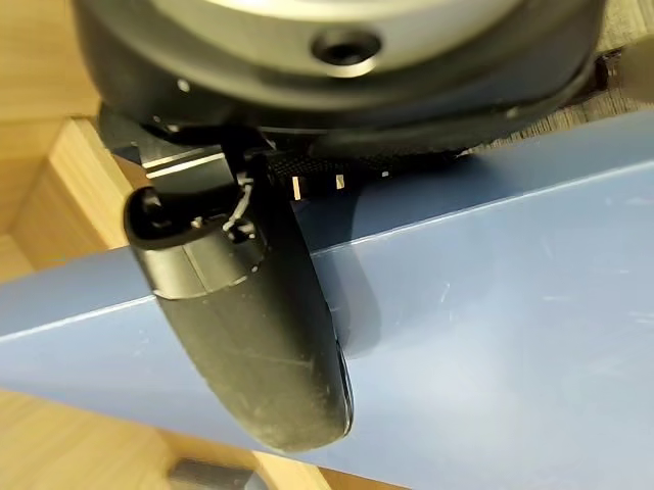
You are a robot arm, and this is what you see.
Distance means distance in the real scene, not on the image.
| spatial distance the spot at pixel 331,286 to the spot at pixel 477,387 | 8.1 cm |
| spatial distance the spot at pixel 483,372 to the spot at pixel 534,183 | 7.6 cm |
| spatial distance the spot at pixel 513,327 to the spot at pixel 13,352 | 20.3 cm |
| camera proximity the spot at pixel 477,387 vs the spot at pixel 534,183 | the spot at pixel 534,183 |
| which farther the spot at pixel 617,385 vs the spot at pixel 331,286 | the spot at pixel 617,385 |
